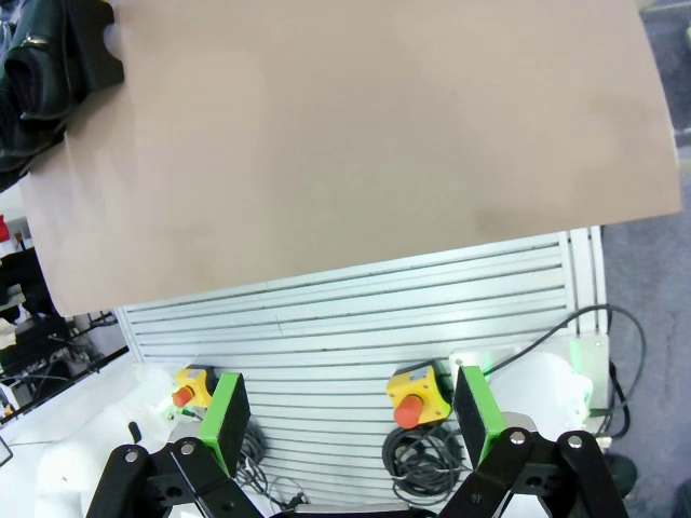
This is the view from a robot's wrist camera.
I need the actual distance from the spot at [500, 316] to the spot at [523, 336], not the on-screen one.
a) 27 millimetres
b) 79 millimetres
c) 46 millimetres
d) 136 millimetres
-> c
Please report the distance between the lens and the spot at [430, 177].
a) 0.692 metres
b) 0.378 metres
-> b
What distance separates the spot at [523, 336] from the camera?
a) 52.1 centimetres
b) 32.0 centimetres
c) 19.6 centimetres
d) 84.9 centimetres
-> a
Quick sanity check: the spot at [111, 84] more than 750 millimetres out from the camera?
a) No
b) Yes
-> a
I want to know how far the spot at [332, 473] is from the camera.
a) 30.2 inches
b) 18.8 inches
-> a
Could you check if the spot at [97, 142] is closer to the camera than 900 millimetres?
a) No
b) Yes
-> b
